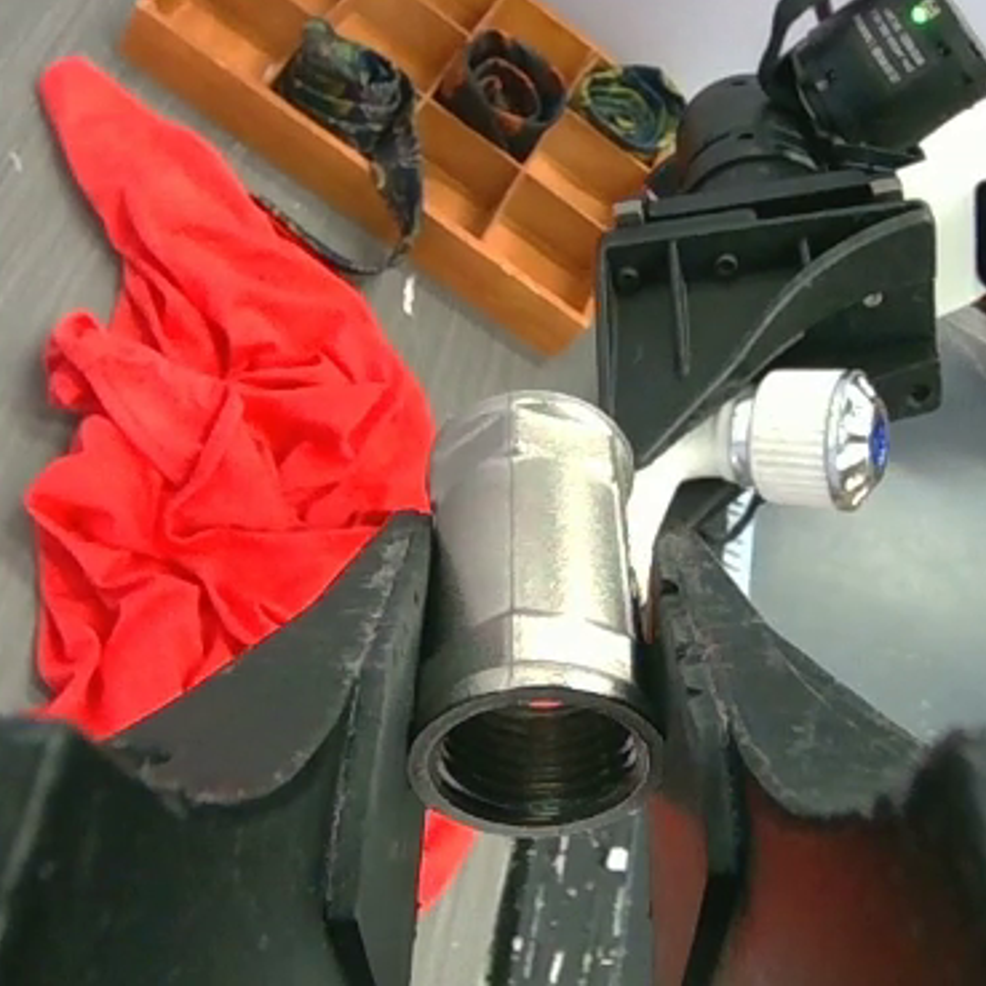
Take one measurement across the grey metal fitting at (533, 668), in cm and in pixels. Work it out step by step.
Real size ≈ 4.9 cm
Opposite edges: (533, 394), (533, 837)
Apparent size = 837 - 394 = 443 px
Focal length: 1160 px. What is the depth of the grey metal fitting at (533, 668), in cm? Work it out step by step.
Depth = focal length · real size / apparent size = 1160 · 4.9 / 443 = 12.8 cm
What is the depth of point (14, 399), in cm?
59.2
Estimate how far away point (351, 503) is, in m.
0.641
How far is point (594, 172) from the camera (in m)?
0.869
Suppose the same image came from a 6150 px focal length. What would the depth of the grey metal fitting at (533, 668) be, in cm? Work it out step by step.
Depth = focal length · real size / apparent size = 6150 · 4.9 / 443 = 68.0 cm
